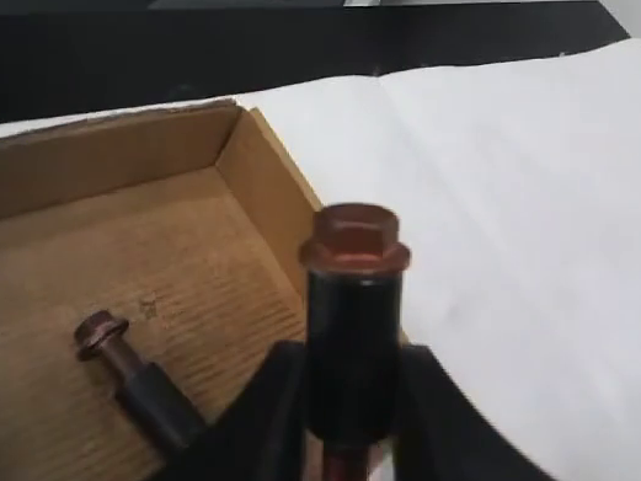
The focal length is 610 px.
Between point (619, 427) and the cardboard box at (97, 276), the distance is 0.268 meters.
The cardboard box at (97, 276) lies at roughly 0.249 meters from the camera.
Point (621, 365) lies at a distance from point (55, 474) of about 0.291 meters.
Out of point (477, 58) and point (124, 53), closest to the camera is point (124, 53).
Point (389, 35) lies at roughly 0.437 meters from the camera.
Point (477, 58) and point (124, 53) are 0.271 meters apart.
